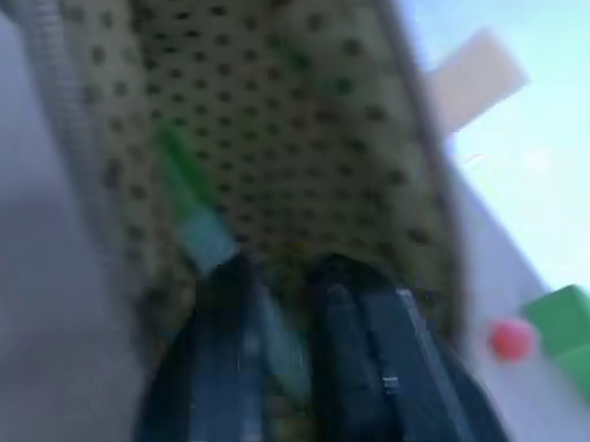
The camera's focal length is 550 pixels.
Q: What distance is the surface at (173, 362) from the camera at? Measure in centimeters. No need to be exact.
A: 7 cm
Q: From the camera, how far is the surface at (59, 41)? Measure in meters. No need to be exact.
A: 0.07 m
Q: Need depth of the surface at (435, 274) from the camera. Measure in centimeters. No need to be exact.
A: 10 cm
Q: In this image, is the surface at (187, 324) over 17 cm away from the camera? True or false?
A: False
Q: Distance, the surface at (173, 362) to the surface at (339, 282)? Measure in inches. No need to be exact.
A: 1 in
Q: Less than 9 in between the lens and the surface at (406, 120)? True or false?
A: True
